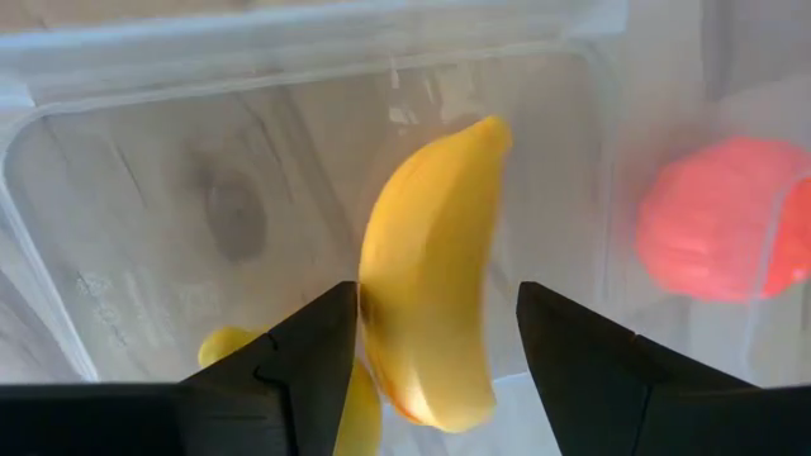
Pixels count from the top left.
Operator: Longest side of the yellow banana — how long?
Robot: 77 millimeters
